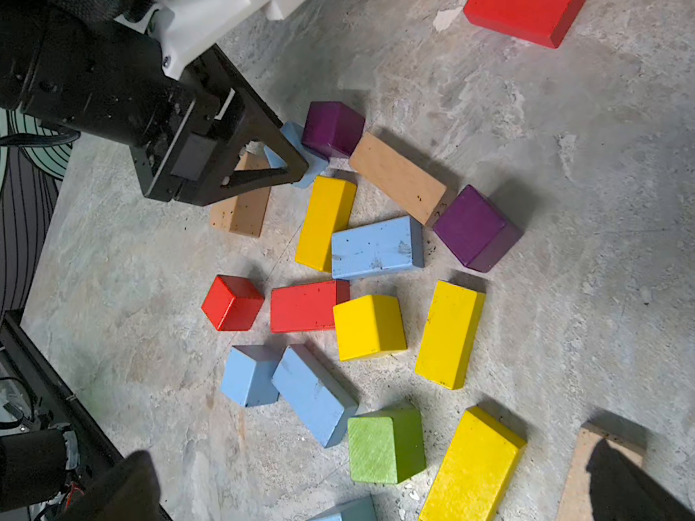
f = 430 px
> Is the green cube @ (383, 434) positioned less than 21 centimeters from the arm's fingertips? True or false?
True
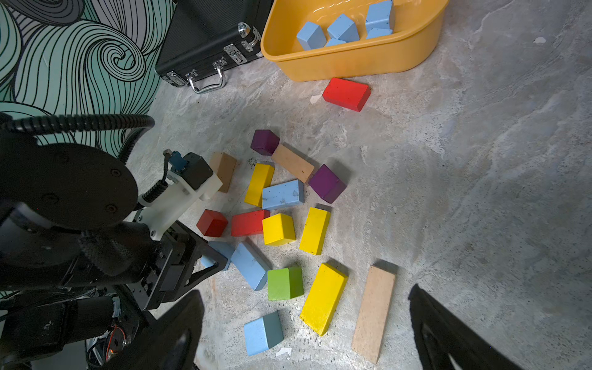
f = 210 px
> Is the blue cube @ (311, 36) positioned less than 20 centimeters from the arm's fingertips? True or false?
False
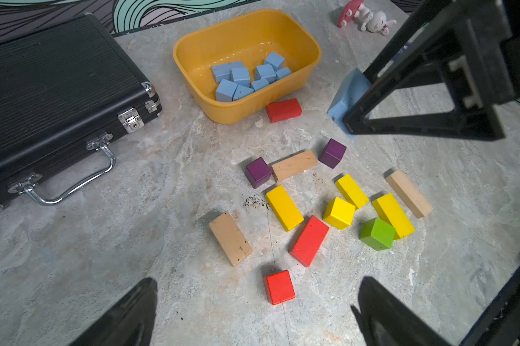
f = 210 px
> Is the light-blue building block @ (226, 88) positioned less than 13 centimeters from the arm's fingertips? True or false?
False
